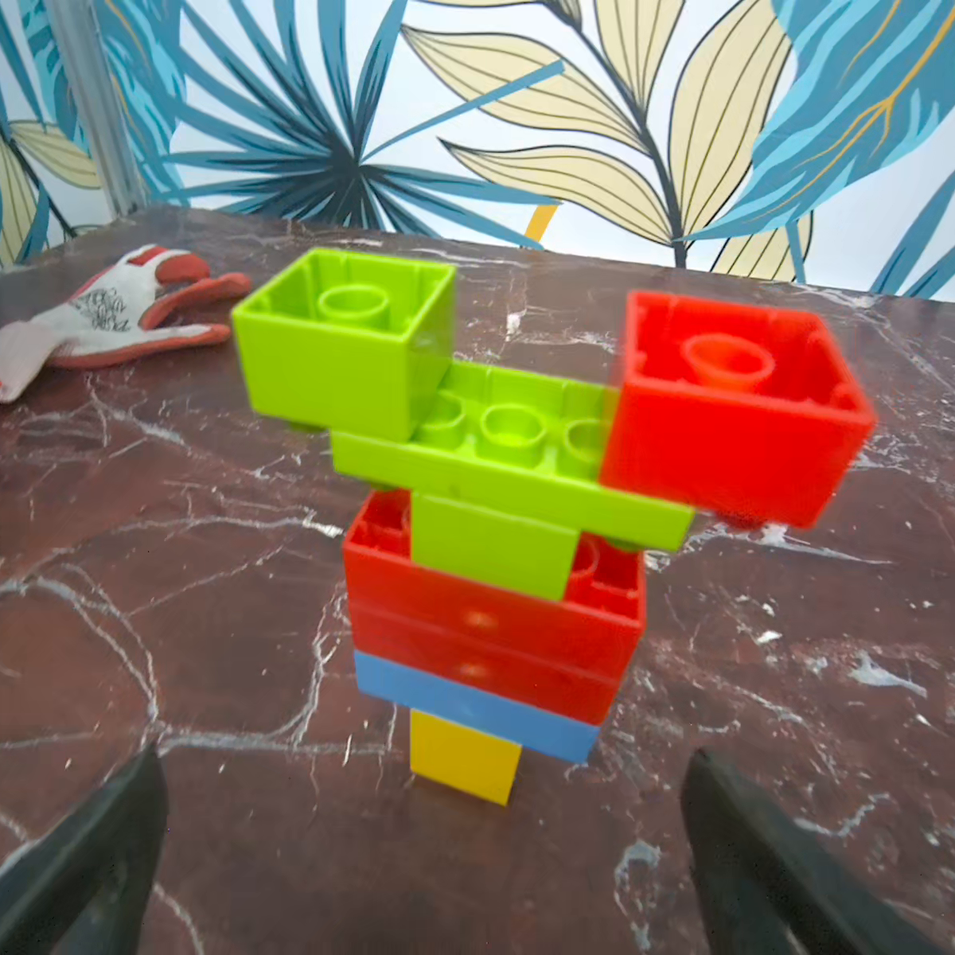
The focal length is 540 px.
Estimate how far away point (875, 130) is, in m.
0.451
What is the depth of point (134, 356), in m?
0.364
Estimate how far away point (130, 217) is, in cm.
60.0
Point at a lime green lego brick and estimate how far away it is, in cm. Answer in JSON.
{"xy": [341, 376], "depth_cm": 9.1}
